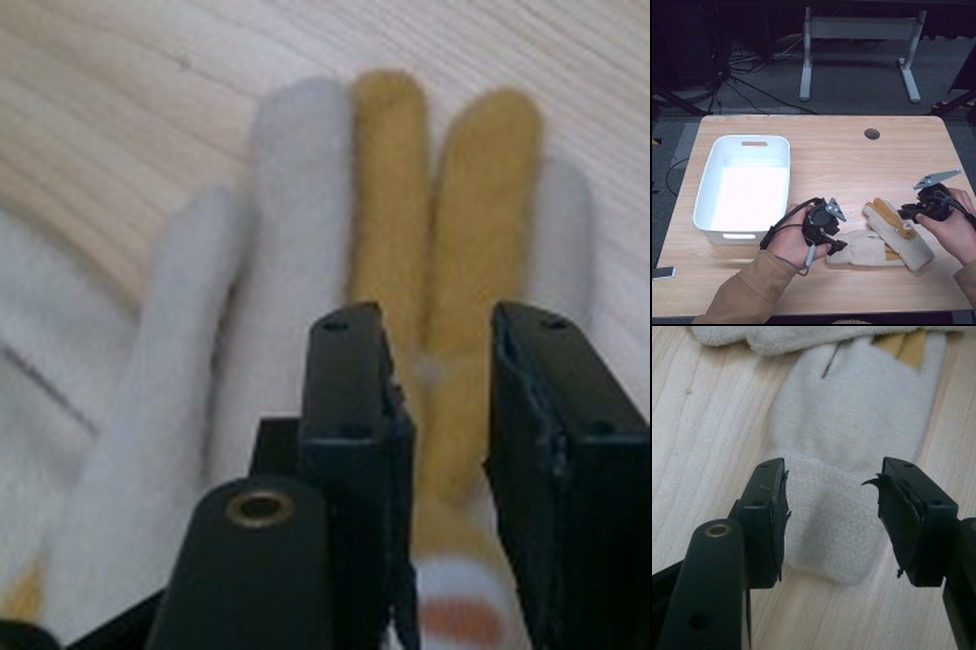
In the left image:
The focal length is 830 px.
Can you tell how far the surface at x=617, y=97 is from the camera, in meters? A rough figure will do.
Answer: About 0.19 m.
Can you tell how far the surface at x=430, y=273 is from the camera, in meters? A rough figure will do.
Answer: About 0.17 m.
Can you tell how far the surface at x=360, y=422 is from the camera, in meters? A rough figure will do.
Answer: About 0.08 m.
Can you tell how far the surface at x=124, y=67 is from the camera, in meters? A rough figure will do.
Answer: About 0.20 m.
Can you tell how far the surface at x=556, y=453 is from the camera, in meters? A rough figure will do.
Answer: About 0.07 m.
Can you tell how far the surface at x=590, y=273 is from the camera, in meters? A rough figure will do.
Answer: About 0.17 m.
